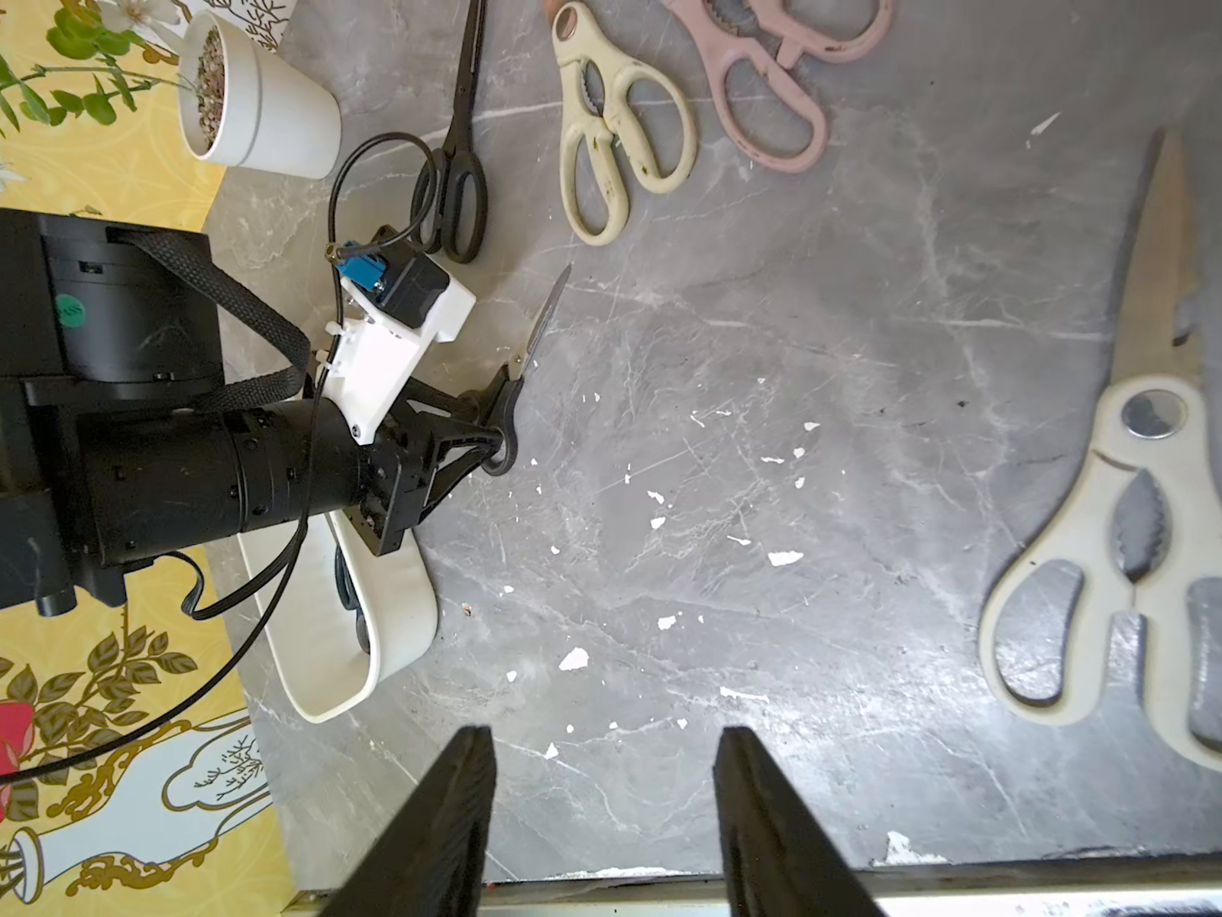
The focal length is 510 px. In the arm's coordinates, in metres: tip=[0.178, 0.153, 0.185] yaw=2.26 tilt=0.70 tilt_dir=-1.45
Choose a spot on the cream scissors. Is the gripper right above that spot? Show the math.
Cream scissors: at (581, 46)
Going straight down, the gripper lands at: (820, 541)
Gap right in the image ≈ -0.135 m
Gap up in the image ≈ 0.246 m
Image right, in the arm's axes = (cos(yaw), sin(yaw)) = (cos(2.26), sin(2.26)) = (-0.636, 0.772)
Image up, in the arm's axes = (-sin(yaw), cos(yaw)) = (-0.772, -0.636)
Move = gap right × image right + gap up × image up = -0.135 × (-0.636, 0.772) + 0.246 × (-0.772, -0.636) = (-0.104, -0.261) m
Goal = tip + move = (0.178, 0.153) + (-0.104, -0.261) = (0.074, -0.108) m
Distance to move = √((-0.104)² + (-0.261)²) = 0.281 m
Lined up (within 0.02 m)? 0.281 ≥ 0.02, so no
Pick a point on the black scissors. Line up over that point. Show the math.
Black scissors: at (459, 157)
Going straight down, the gripper lands at: (820, 541)
Gap right in the image ≈ -0.235 m
Gap up in the image ≈ 0.215 m
Image right, in the arm's axes = (cos(yaw), sin(yaw)) = (cos(2.26), sin(2.26)) = (-0.636, 0.772)
Image up, in the arm's axes = (-sin(yaw), cos(yaw)) = (-0.772, -0.636)
Move = gap right × image right + gap up × image up = -0.235 × (-0.636, 0.772) + 0.215 × (-0.772, -0.636) = (-0.017, -0.318) m
Goal = tip + move = (0.178, 0.153) + (-0.017, -0.318) = (0.161, -0.165) m
Distance to move = √((-0.017)² + (-0.318)²) = 0.318 m
Lined up already (within 0.02 m)? 0.318 ≥ 0.02, so no
